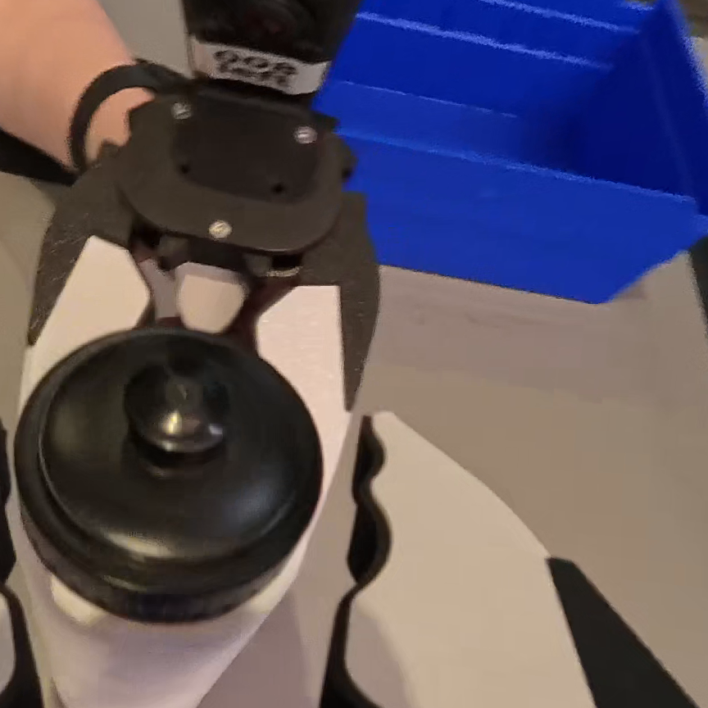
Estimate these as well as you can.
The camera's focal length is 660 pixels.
**Question:** Need depth of pixel (684,64) from the camera. Answer in inches.
**Answer:** 20.9 inches.

**Question:** Is it more than 10 inches from the camera to the blue bin @ (534,142)?
**Answer:** Yes.

**Question:** In this picture, how far from the camera is pixel (643,428) in inches?
**Answer:** 19.0 inches.

**Question:** How far does the grey table @ (551,517) lie from the point of view of this shot in inches?
**Answer:** 16.4 inches.

